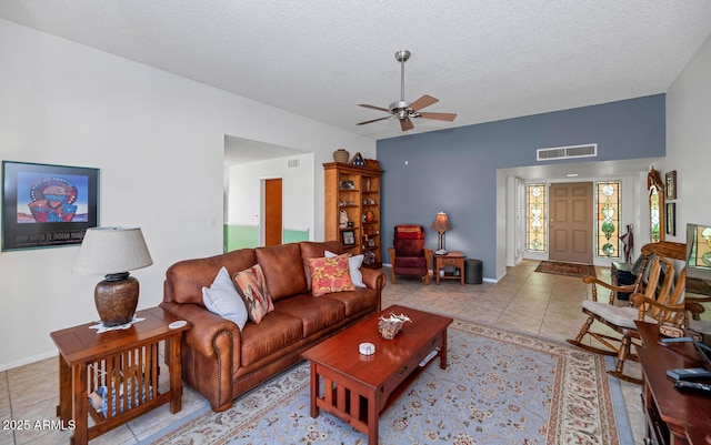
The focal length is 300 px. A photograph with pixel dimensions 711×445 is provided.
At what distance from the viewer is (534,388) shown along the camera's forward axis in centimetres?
227

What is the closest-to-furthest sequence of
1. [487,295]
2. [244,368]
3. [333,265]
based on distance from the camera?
[244,368] < [333,265] < [487,295]

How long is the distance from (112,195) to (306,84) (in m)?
2.47

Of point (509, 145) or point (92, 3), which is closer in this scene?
point (92, 3)

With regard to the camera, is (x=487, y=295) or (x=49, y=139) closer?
(x=49, y=139)

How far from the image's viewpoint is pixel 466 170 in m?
5.68

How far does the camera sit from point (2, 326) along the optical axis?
256cm

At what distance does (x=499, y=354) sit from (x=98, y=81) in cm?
469

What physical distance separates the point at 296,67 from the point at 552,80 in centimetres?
302

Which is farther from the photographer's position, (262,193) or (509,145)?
(262,193)

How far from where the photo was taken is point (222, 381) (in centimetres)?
199

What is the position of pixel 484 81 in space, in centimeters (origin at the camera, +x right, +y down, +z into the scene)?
(155, -169, 365)

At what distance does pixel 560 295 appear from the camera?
467 centimetres

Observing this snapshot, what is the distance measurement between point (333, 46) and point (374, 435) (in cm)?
311

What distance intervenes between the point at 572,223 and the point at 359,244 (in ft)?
17.3

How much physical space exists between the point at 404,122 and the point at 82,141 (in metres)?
3.22

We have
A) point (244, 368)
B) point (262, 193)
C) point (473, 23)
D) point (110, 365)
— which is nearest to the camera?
point (110, 365)

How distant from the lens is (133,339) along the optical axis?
180 cm

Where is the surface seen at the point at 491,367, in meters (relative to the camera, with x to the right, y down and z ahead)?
(1.15, 1.23, 2.57)

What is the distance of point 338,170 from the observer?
555 centimetres

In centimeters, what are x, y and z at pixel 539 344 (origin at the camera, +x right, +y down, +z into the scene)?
(180, 120, 299)

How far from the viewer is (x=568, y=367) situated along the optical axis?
2.56 m

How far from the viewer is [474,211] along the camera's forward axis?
563 cm
